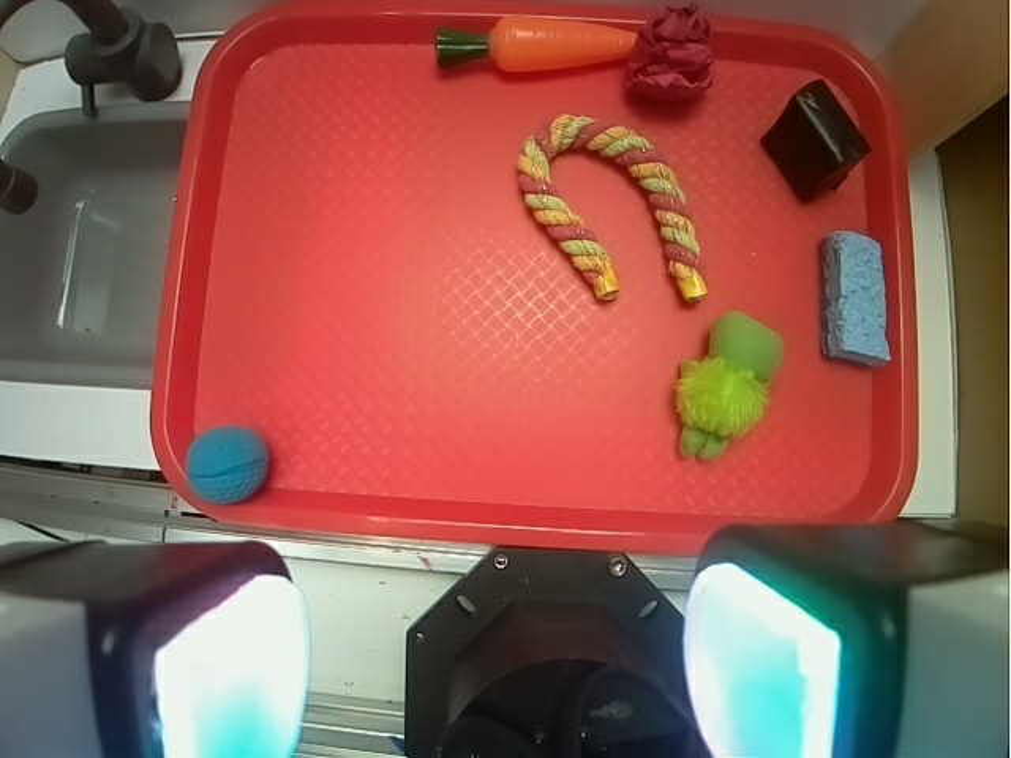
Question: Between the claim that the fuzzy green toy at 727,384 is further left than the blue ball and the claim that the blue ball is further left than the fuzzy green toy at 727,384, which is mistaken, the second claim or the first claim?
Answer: the first claim

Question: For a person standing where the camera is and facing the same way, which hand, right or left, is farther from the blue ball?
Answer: right

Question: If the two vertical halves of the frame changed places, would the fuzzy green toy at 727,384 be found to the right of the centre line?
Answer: no

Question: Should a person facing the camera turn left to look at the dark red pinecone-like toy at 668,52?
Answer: yes

